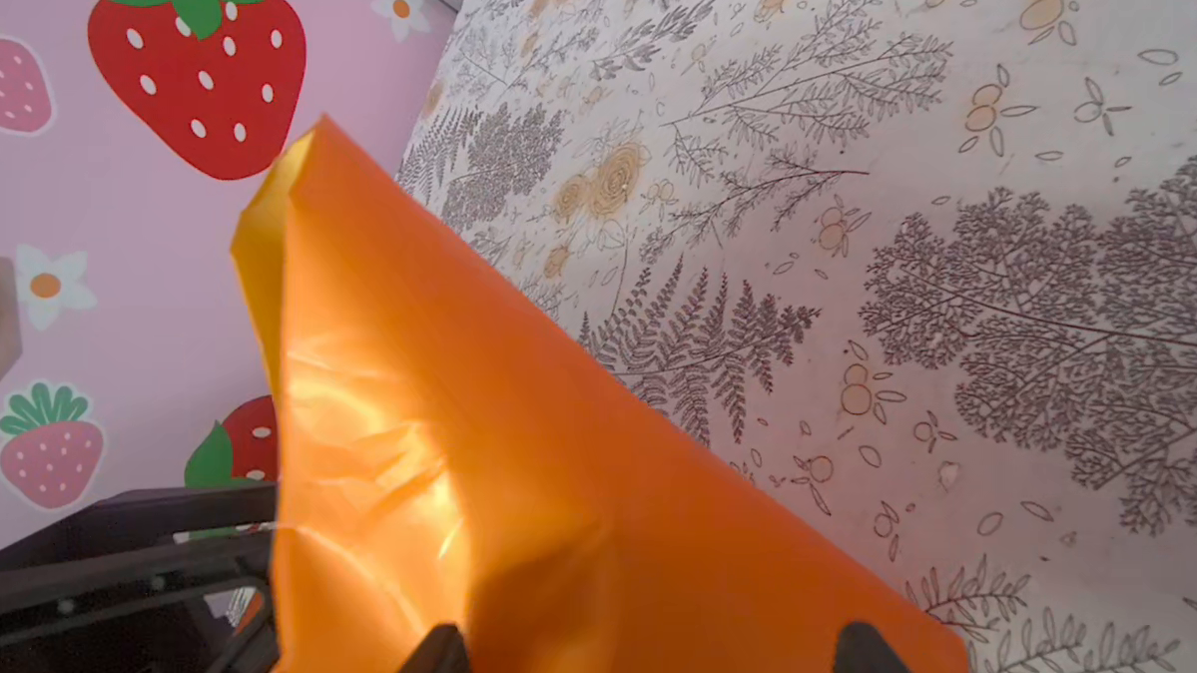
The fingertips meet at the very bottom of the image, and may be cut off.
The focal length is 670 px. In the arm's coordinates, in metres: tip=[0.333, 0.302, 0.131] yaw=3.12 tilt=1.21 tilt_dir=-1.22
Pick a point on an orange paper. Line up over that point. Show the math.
Orange paper: at (493, 499)
Spot straight below the gripper: (655, 668)
Error right in the image ≈ -0.005 m
Error up in the image ≈ 0.017 m
Image right, in the arm's axes = (cos(yaw), sin(yaw)) = (cos(3.12), sin(3.12)) = (-1.000, 0.022)
Image up, in the arm's axes = (-sin(yaw), cos(yaw)) = (-0.022, -1.000)
Move = error right × image right + error up × image up = -0.005 × (-1.000, 0.022) + 0.017 × (-0.022, -1.000) = (0.005, -0.017) m
Target = tip + move = (0.333, 0.302) + (0.005, -0.017) = (0.338, 0.285) m
Length of the move = √(0.005² + (-0.017)²) = 0.018 m
Lined up already (within 0.02 m)? 0.018 < 0.02, so yes
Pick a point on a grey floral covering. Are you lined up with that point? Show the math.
Grey floral covering: at (1038, 137)
Spot straight below the gripper: (655, 668)
Error right in the image ≈ 0.057 m
Error up in the image ≈ 0.142 m
Image right, in the arm's axes = (cos(yaw), sin(yaw)) = (cos(3.12), sin(3.12)) = (-1.000, 0.022)
Image up, in the arm's axes = (-sin(yaw), cos(yaw)) = (-0.022, -1.000)
Move = error right × image right + error up × image up = 0.057 × (-1.000, 0.022) + 0.142 × (-0.022, -1.000) = (-0.060, -0.141) m
Target = tip + move = (0.333, 0.302) + (-0.060, -0.141) = (0.273, 0.161) m
Length of the move = √((-0.060)² + (-0.141)²) = 0.153 m
Lined up (within 0.02 m)? 0.153 ≥ 0.02, so no
